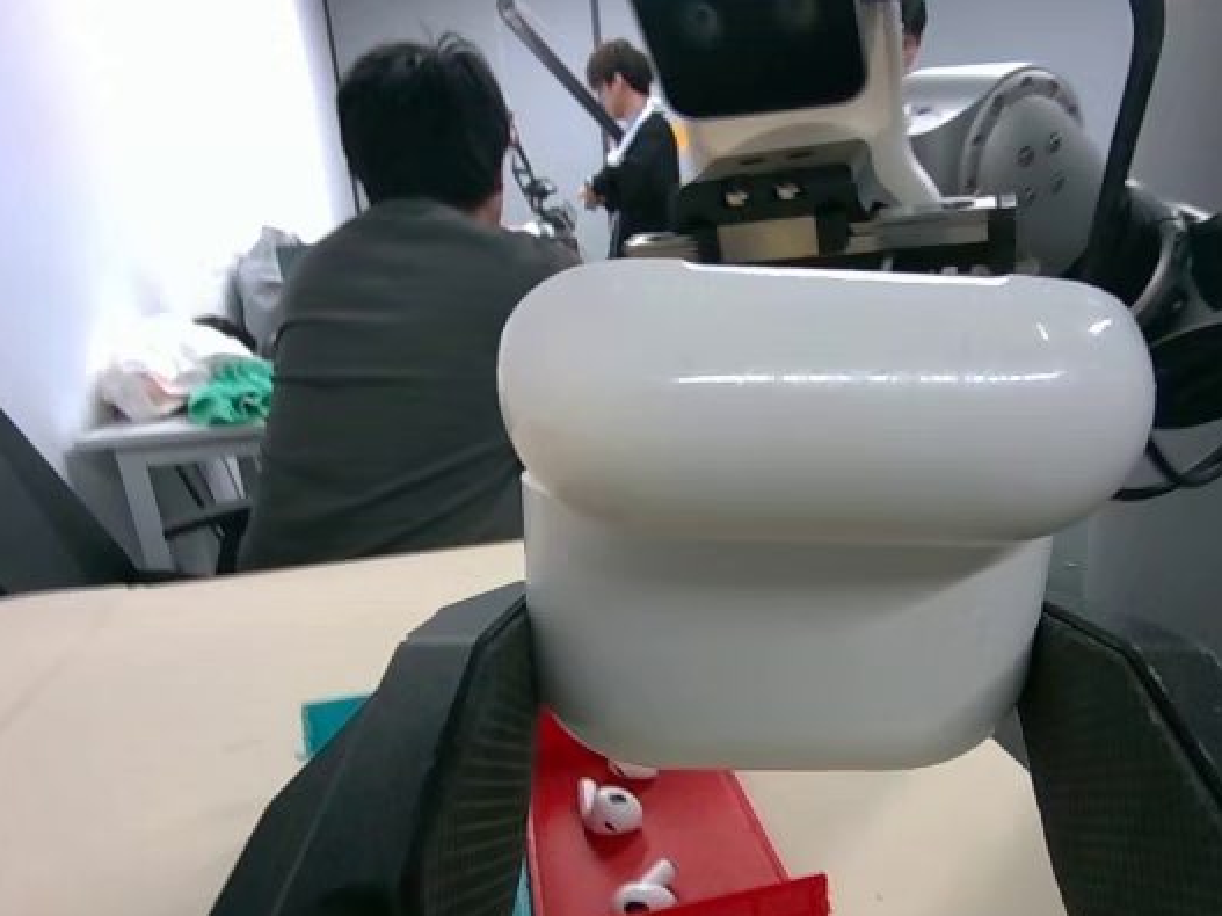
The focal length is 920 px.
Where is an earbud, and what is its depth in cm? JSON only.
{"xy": [611, 810], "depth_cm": 32.3}
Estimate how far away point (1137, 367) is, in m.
0.078
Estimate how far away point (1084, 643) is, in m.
0.083
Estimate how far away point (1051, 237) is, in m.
0.264
